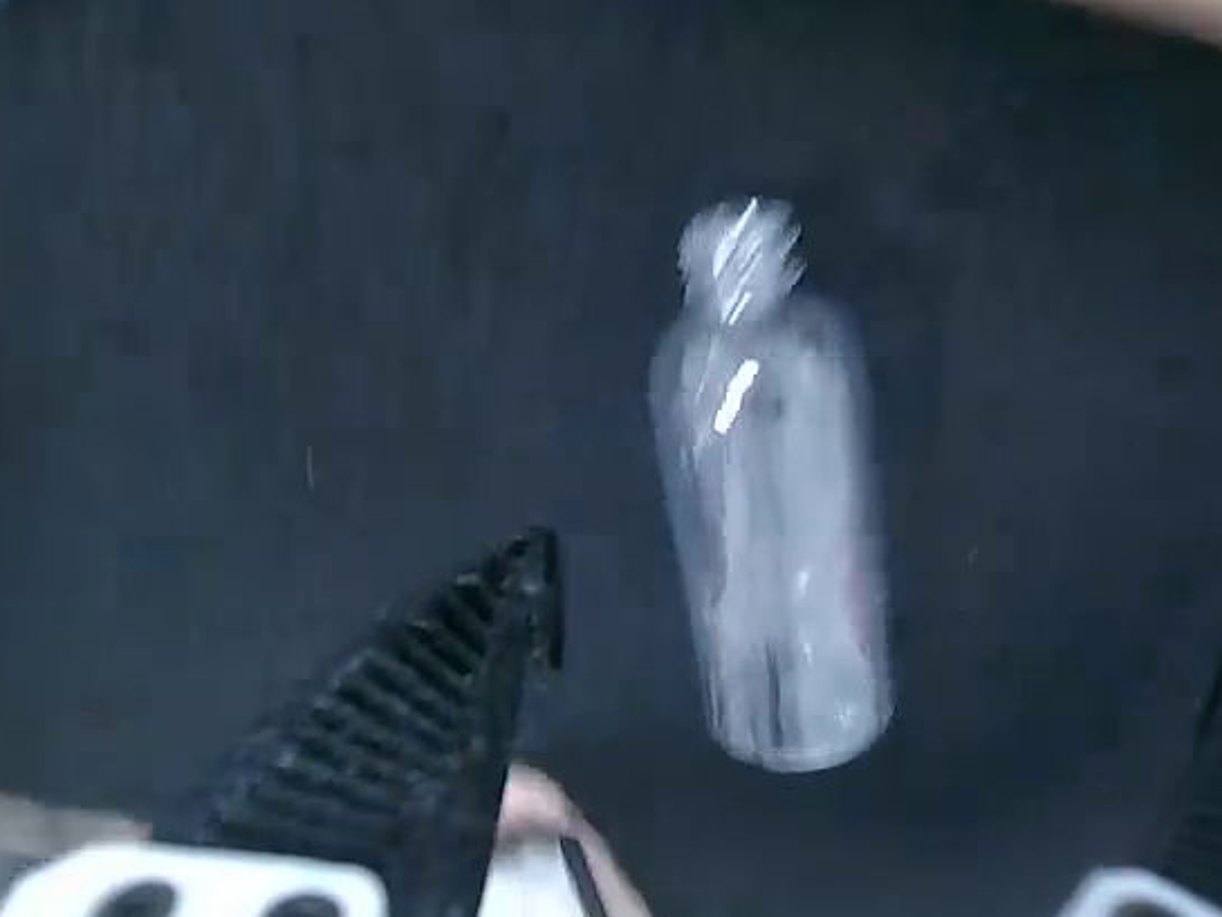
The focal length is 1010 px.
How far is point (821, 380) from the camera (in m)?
0.21
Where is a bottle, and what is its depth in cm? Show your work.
Location: (756, 373)
Edges: (667, 504), (870, 470)
Apparent span = √((870 − 667)² + (504 − 470)²) = 206 px
True span ≈ 4.6 cm
Depth = focal length × true span / apparent span = 1010 × 4.6 / 206 = 22.6 cm
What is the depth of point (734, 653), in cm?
24.0
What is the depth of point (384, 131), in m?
0.20
